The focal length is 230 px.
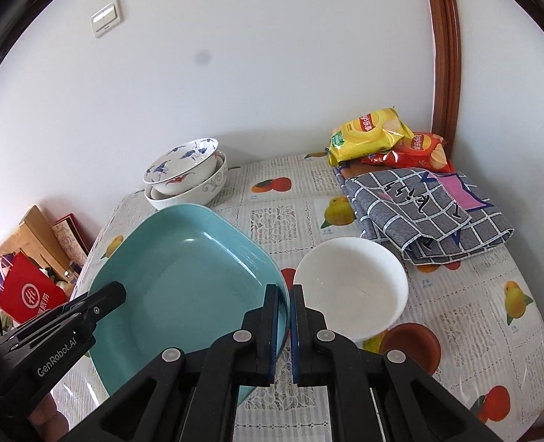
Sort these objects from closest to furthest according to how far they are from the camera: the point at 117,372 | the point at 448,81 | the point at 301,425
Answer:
1. the point at 117,372
2. the point at 301,425
3. the point at 448,81

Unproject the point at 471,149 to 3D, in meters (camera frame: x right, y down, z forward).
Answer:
(0.518, -0.202, 0.407)

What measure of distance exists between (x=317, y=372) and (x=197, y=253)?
0.427 feet

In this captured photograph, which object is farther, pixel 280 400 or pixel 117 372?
pixel 280 400

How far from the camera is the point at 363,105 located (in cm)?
49.0

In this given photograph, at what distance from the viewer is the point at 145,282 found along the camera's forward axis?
160 mm

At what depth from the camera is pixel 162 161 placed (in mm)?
496

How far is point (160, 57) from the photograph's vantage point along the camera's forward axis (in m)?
0.389

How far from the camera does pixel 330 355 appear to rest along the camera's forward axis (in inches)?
2.58

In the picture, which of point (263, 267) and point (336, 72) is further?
point (336, 72)

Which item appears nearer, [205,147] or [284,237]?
[284,237]

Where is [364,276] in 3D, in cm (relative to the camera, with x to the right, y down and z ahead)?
(11.4, 6.7, 25.9)

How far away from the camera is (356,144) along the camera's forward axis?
1.367 feet

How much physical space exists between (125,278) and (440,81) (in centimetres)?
74.6

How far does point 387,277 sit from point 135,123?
646mm

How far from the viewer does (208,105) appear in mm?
483

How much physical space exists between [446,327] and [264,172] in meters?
0.470

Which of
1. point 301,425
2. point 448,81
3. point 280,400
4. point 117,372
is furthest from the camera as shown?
point 448,81

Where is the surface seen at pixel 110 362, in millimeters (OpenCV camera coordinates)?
(-123, 101, 112)

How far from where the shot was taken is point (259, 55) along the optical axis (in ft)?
1.359

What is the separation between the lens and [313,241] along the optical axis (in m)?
0.343

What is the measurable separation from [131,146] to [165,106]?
0.154 meters

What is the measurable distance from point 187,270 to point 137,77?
21.29 inches
